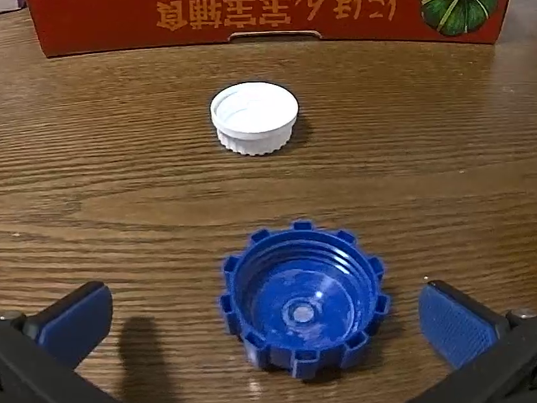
(1) Please work out how wide the blue cap at 303,299 is. In cm, please. No need to be exact.
Solution: Roughly 5 centimetres
